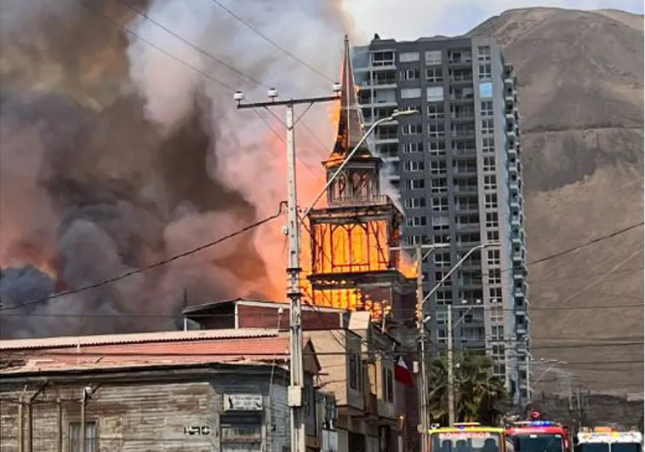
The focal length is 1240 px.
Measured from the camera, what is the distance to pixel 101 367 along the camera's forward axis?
151ft

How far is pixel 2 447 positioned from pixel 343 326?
24588 millimetres

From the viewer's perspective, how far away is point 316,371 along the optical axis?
5262cm

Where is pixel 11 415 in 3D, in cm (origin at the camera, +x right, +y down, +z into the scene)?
(-1160, 707, 4634)

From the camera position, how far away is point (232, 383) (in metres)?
45.4

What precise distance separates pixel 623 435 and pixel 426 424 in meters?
7.72

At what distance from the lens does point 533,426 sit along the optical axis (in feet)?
152

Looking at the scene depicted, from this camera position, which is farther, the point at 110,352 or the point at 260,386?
the point at 110,352

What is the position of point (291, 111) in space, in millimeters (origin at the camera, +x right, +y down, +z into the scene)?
(-875, -3211, 35000)

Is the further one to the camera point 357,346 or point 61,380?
point 357,346

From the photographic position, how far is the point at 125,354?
186ft

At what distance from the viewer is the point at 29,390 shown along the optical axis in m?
46.3

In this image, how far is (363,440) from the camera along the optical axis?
216ft

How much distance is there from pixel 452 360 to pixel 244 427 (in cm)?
1836

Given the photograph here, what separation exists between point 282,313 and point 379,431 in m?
9.71

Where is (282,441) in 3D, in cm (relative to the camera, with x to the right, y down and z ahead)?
(-150, 813, 4697)

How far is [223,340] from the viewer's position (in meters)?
56.5

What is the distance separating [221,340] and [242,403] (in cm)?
1131

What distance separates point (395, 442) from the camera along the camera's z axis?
7338cm

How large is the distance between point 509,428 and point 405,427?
3167cm

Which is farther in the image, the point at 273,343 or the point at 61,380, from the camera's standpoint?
the point at 273,343
